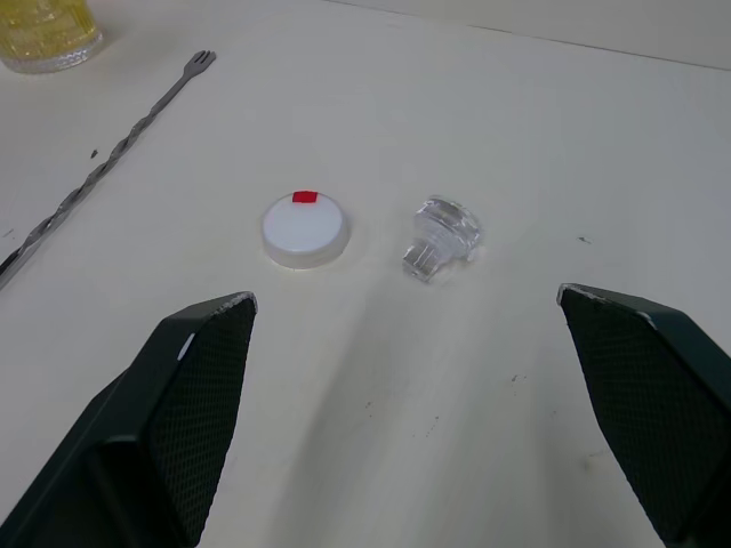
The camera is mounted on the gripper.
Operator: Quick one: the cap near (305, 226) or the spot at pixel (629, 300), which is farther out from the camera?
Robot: Of the pair the spot at pixel (629, 300) and the cap near (305, 226), the one farther out is the cap near (305, 226).
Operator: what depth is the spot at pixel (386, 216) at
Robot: Along the camera's viewing axis, the spot at pixel (386, 216) is 22.3 cm out.
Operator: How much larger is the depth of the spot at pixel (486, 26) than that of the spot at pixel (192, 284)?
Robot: Compared with the spot at pixel (192, 284), the spot at pixel (486, 26) is farther from the lens by 15.5 cm.
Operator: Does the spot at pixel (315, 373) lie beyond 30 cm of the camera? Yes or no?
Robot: No
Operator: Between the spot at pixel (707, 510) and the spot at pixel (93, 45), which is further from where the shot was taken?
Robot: Ranking the spot at pixel (93, 45) and the spot at pixel (707, 510) by depth, the farther comes out as the spot at pixel (93, 45).
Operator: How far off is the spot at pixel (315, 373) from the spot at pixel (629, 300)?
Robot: A straight line from the spot at pixel (629, 300) to the spot at pixel (315, 373) would be 11.9 cm long.
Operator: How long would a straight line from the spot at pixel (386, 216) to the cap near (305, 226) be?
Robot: The direct distance between the spot at pixel (386, 216) and the cap near (305, 226) works out to 4.2 cm.
